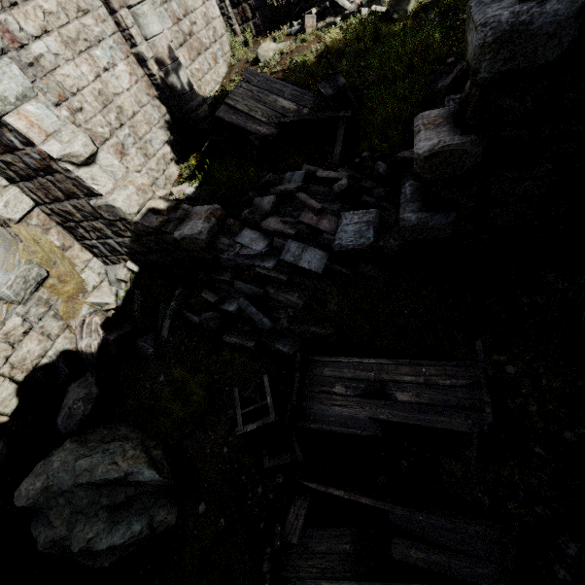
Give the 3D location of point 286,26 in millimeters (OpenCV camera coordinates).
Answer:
(-207, -9340, 10790)

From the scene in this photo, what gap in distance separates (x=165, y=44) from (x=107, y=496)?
32.6 ft

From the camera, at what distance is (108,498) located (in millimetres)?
4696

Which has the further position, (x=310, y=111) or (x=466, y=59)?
(x=310, y=111)

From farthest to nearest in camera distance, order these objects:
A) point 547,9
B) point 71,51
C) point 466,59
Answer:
point 71,51
point 466,59
point 547,9

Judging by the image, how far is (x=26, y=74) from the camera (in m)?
5.72

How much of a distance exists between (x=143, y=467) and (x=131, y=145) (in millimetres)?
7209

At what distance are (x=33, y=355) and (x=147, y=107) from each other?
652cm

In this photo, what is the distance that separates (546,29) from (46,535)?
807cm

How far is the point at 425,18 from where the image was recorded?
7.53 m

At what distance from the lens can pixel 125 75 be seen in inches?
298

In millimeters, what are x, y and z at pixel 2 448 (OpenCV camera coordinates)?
(-4602, 2472, 5011)

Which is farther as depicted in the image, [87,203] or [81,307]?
[81,307]

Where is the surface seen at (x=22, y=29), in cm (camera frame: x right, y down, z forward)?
(-492, -481, 566)

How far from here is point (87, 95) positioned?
674cm

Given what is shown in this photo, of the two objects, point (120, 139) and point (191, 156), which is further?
point (191, 156)

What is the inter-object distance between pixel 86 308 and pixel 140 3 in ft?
23.8

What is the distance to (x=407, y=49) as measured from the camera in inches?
268

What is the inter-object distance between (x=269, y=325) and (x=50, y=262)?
15.2ft

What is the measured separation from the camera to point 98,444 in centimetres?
520

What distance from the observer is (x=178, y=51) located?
29.8 feet

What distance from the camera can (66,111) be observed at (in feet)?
20.8

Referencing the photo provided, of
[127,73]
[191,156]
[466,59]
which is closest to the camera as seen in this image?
[466,59]
